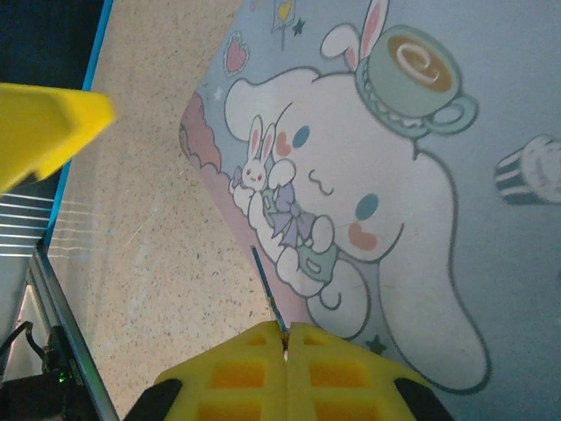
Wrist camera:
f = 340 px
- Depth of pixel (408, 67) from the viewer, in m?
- about 0.089 meters
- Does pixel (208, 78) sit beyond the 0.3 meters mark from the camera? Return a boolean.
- false
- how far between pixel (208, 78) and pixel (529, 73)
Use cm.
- about 12.2 centimeters
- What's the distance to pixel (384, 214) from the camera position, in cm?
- about 8.9 centimeters
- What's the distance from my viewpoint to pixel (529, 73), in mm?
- about 72 millimeters
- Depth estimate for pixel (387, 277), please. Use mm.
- about 86 millimeters
